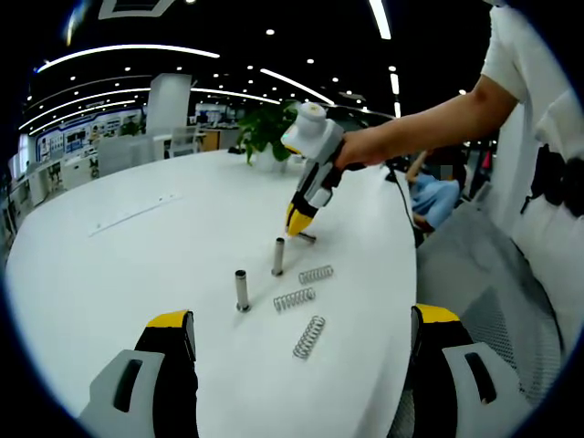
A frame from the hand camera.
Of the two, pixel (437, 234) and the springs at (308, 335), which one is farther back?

pixel (437, 234)

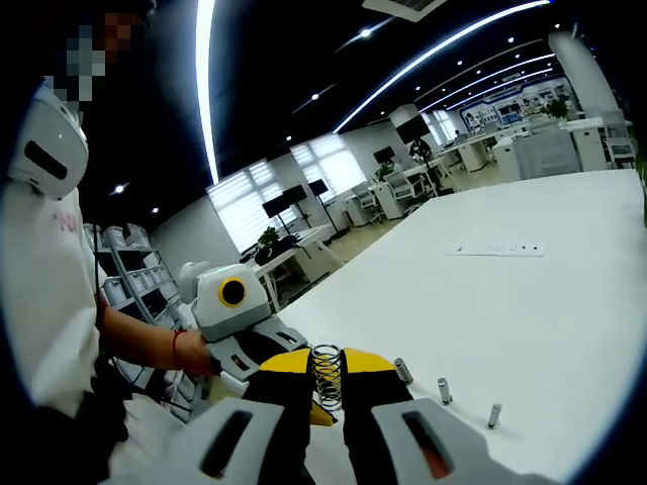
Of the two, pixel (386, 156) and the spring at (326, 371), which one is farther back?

pixel (386, 156)

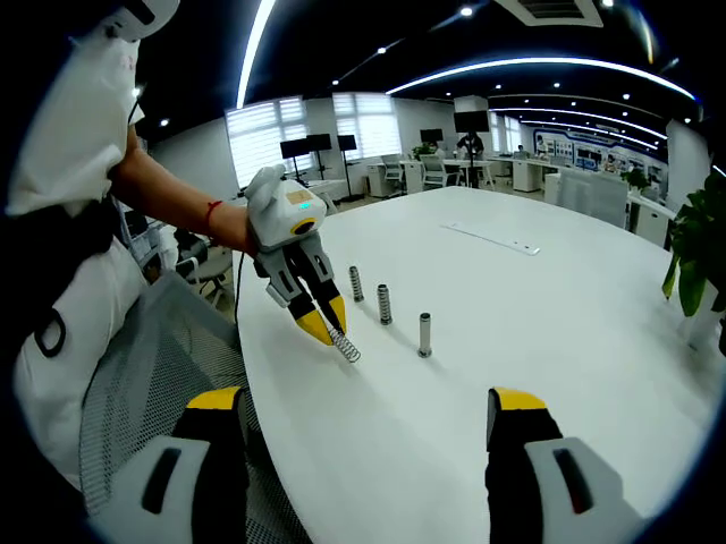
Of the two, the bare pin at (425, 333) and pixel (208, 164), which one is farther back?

pixel (208, 164)

